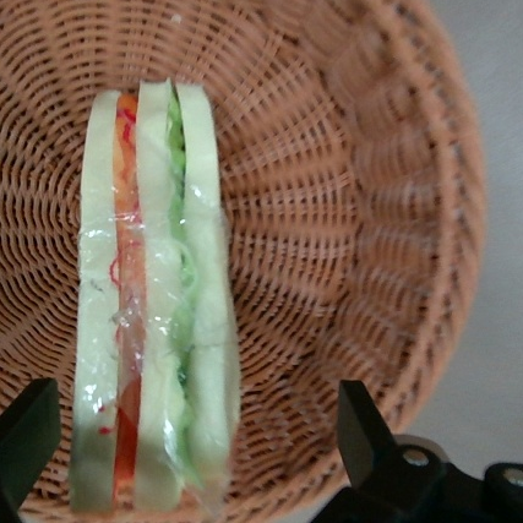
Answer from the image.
Pointing the fingers straight at the sandwich located at (158,304) calls for a shift of 12 millimeters left and 34 millimeters up.
